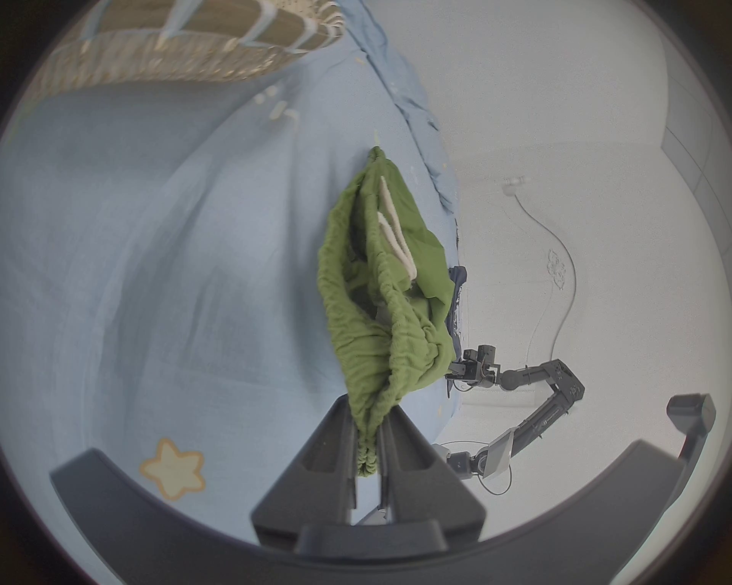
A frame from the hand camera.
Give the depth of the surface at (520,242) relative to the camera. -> The surface at (520,242) sits about 93.1 cm away.
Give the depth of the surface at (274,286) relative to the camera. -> The surface at (274,286) sits about 12.0 cm away.
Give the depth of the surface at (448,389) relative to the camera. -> The surface at (448,389) sits about 63.9 cm away.
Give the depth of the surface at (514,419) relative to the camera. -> The surface at (514,419) sits about 67.8 cm away.
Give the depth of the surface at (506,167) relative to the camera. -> The surface at (506,167) sits about 117.5 cm away.
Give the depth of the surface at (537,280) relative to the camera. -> The surface at (537,280) sits about 82.1 cm away.
